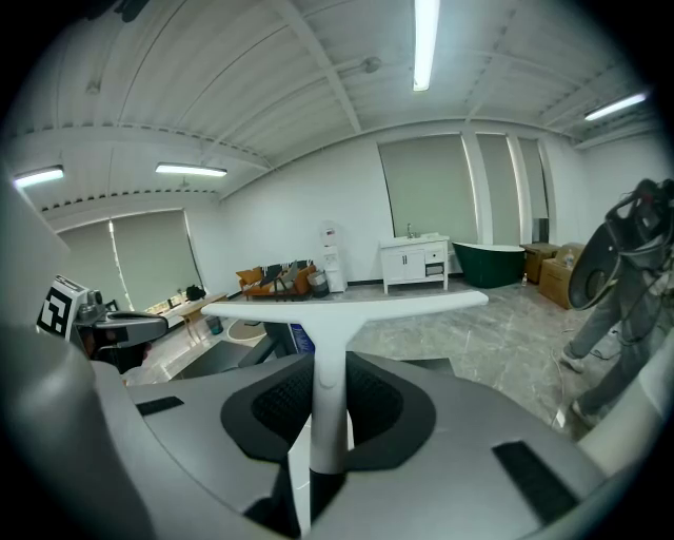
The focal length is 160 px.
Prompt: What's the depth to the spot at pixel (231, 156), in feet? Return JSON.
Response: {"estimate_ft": 6.2}

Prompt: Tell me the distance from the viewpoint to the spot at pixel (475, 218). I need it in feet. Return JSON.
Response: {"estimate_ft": 6.8}

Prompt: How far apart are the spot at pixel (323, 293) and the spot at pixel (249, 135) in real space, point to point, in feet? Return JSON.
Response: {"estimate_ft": 9.3}

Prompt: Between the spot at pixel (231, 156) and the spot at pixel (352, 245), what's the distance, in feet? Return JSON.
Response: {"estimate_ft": 8.3}

